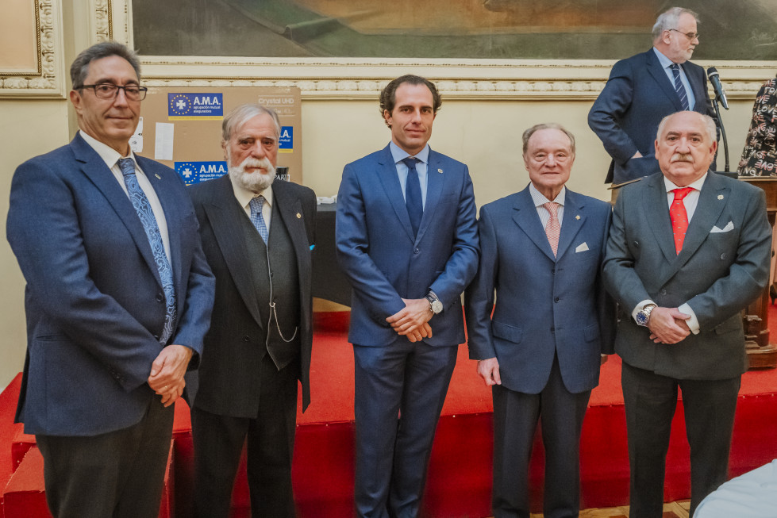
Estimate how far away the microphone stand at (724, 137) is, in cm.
305.1
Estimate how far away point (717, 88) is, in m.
3.104
